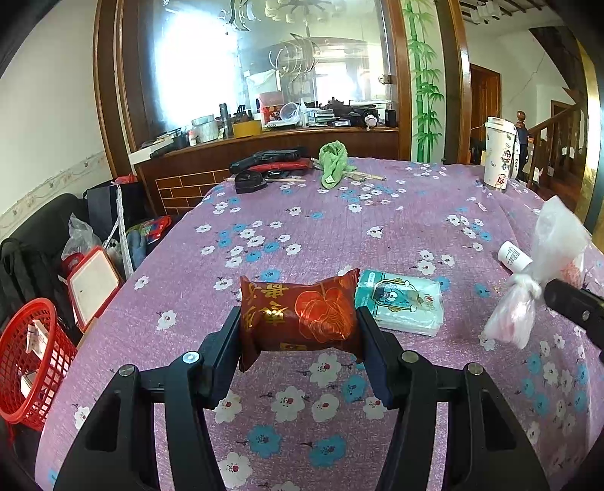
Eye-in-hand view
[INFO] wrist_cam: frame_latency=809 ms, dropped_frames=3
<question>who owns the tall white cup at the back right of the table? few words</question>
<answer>Can't tell from the photo</answer>
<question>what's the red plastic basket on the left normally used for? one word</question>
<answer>Storage</answer>
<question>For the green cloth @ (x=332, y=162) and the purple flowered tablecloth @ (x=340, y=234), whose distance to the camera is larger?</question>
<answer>The green cloth is farther.</answer>
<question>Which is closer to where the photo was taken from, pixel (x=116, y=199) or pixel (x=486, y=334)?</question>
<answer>Should be pixel (x=486, y=334).</answer>
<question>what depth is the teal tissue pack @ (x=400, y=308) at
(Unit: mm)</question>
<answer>I'd estimate 167 millimetres.</answer>
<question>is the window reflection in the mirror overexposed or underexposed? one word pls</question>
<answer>Overexposed</answer>
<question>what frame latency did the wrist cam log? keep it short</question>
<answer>809 ms</answer>
